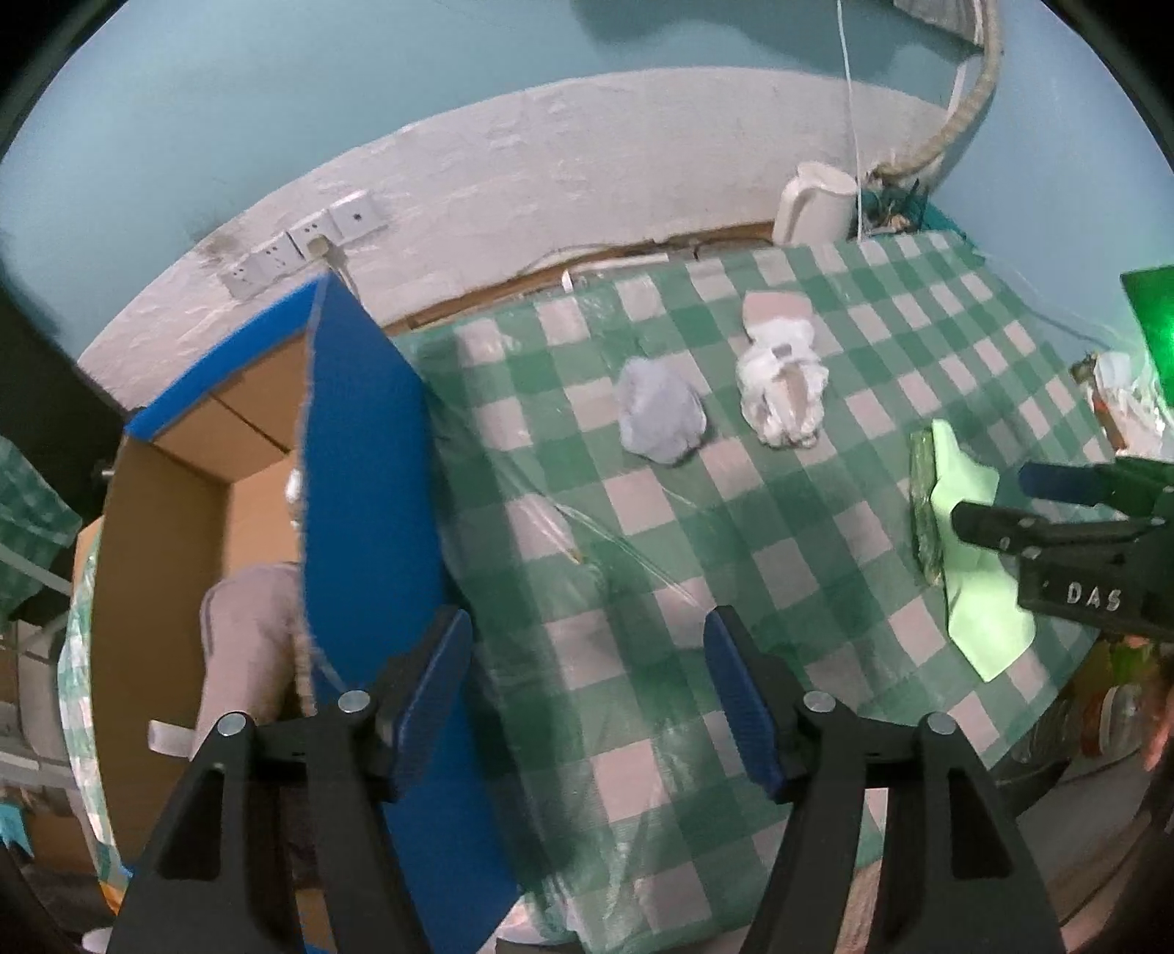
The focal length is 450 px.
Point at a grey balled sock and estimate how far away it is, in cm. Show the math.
Location: (661, 423)
Edge pixels: (658, 358), (665, 465)
Size in pixels = sqrt((665 - 658)^2 + (465 - 358)^2) = 107 px
Physical size ≈ 5.6 cm
Distance = focal length * physical size / size in pixels = 450 * 5.6 / 107 = 23.6 cm
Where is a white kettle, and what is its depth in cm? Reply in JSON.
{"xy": [815, 202], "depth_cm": 58.6}
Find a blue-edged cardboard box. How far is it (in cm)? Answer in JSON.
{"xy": [360, 514], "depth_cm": 15.8}
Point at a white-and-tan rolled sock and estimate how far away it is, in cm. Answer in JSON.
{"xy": [782, 386], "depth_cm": 22.6}
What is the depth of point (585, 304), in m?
0.292
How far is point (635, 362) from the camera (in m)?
0.226
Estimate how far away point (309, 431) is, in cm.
13.6
